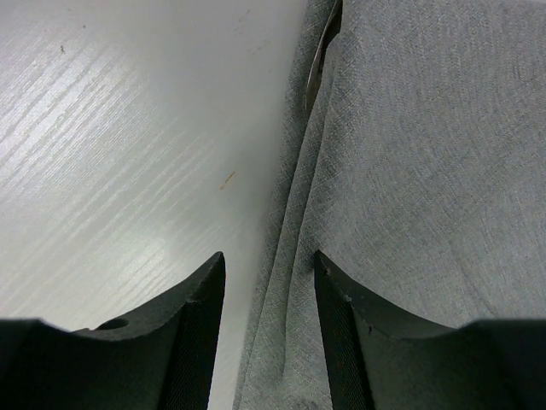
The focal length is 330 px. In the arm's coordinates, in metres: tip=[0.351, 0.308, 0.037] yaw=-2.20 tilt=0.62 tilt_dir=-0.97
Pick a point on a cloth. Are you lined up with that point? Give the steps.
Cloth: at (412, 174)
Spot straight below the gripper: (257, 234)
Gap right in the picture: about 0.082 m
Gap up in the picture: about 0.028 m
Picture right, in the arm's axes = (cos(yaw), sin(yaw)) = (cos(-2.20), sin(-2.20)) = (-0.589, -0.808)
Picture up, in the arm's axes = (-sin(yaw), cos(yaw)) = (0.808, -0.589)
Move = gap right * picture right + gap up * picture up = 0.082 * (-0.589, -0.808) + 0.028 * (0.808, -0.589) = (-0.026, -0.083) m
Goal = tip + move = (0.351, 0.308) + (-0.026, -0.083) = (0.325, 0.225) m
Length of the move = sqrt((-0.026)^2 + (-0.083)^2) = 0.087 m
Lined up (within 0.02 m)? 0.087 >= 0.02, so no
